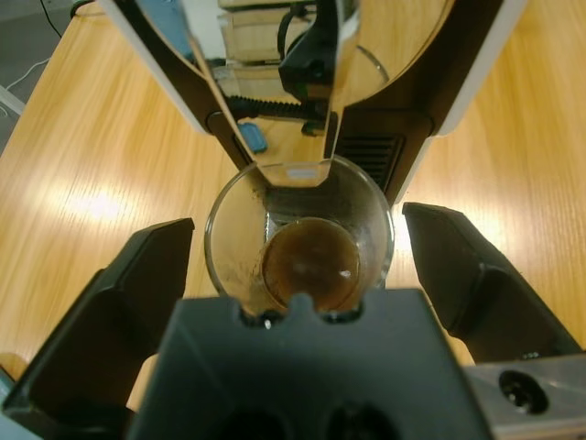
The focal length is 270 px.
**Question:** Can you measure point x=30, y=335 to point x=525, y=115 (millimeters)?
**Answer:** Straight line: 450 millimeters.

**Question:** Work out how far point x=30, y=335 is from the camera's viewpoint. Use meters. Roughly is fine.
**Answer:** Approximately 0.22 meters.

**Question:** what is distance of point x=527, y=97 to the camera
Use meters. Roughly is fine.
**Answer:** 0.23 meters or so.

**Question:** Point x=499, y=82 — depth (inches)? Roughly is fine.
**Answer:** Close to 9 inches.

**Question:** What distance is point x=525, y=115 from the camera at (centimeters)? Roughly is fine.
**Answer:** Close to 22 centimeters.

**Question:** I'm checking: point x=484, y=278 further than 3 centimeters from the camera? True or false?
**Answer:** true

